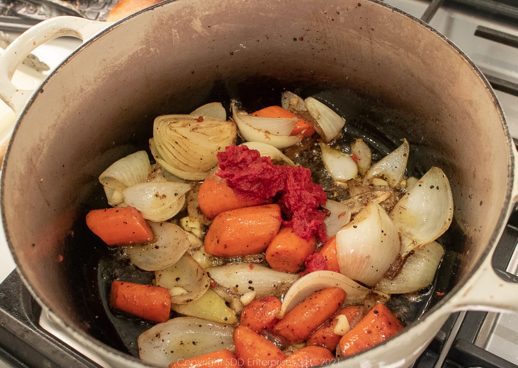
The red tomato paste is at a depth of 29.8 cm.
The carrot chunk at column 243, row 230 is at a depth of 28.6 cm.
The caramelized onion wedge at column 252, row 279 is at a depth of 28.3 cm.
